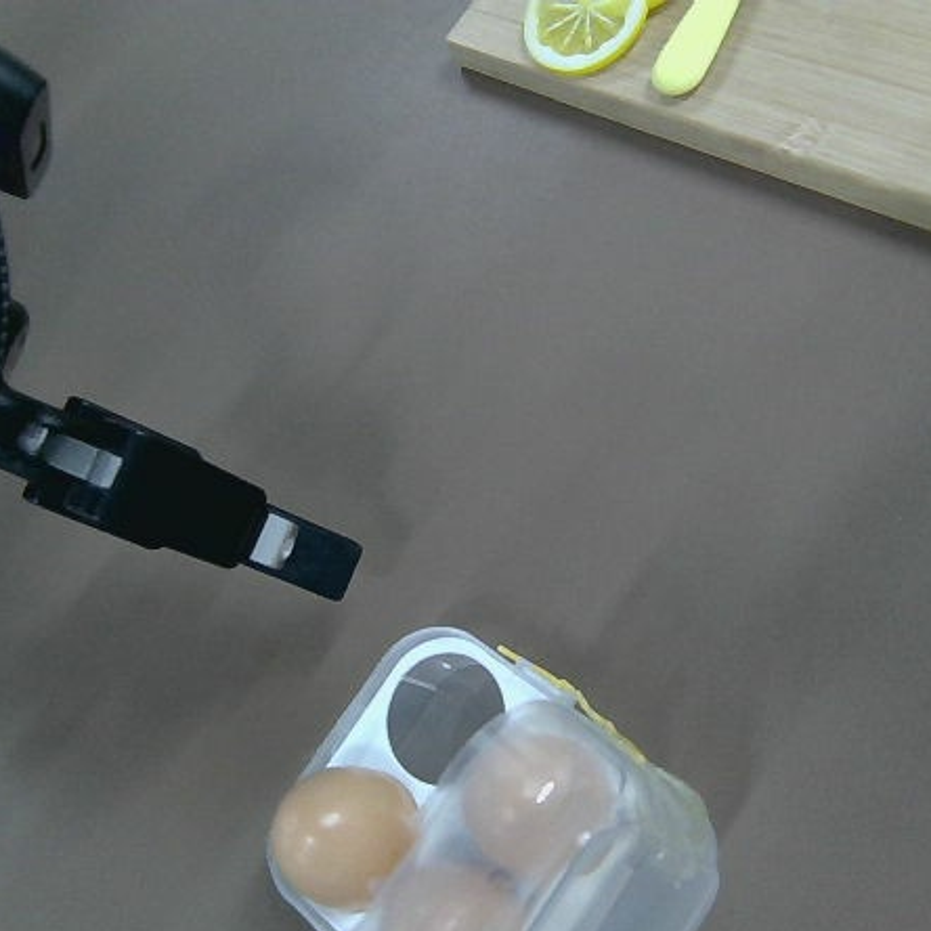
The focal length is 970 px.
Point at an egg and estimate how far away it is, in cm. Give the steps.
Position in the image: (344, 827)
Endpoints: (295, 890), (385, 774)
Size in pixels = √((385 - 295)² + (890 - 774)²) = 147 px
Actual size ≈ 4.2 cm
Depth = focal length × actual size / size in pixels = 970 × 4.2 / 147 = 27.7 cm
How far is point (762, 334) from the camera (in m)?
0.358
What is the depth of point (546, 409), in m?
0.380
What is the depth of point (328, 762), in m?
0.322
